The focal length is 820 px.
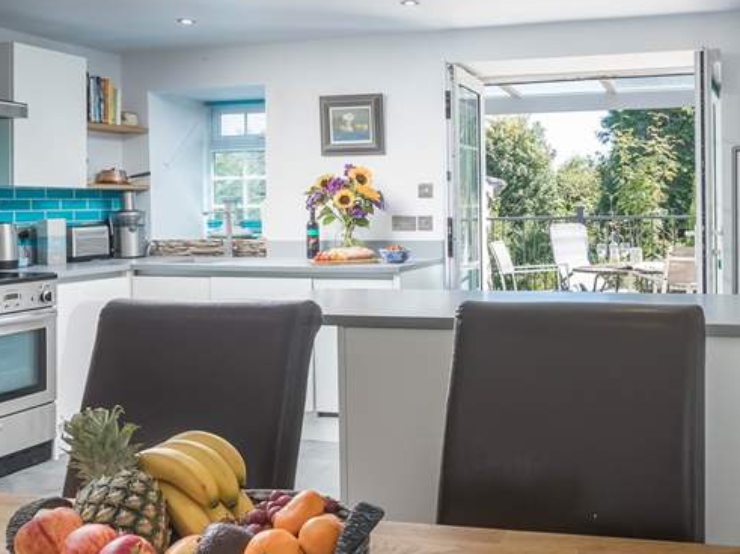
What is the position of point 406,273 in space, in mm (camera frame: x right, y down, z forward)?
(219, -27, 4521)

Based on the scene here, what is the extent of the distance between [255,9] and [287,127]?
0.98 metres

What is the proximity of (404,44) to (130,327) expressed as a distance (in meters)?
3.64

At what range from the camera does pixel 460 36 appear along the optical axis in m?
4.75

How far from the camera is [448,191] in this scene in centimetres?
484

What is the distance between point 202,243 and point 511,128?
17.7 ft

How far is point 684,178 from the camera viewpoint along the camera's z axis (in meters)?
9.17

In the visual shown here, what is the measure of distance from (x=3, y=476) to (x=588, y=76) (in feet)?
13.1

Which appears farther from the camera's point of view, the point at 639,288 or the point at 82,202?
the point at 639,288

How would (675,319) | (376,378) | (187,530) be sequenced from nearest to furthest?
(187,530) < (675,319) < (376,378)

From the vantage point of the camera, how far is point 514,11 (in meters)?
4.23

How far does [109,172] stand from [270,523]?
4.81 metres

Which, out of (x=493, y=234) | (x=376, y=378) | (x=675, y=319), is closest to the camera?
(x=675, y=319)

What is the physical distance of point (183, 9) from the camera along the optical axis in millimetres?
4457

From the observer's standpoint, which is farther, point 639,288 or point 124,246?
point 639,288

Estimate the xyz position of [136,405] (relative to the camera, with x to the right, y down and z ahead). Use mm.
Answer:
(-394, 222, 1616)

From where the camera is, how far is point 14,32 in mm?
5150

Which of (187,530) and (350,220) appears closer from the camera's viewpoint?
(187,530)

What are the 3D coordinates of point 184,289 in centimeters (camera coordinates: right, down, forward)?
(-95, 5, 480)

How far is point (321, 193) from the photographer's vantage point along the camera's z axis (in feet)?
16.2

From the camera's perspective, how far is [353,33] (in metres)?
4.95

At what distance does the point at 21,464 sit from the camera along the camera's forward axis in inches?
174

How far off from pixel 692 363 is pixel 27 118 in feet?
13.7
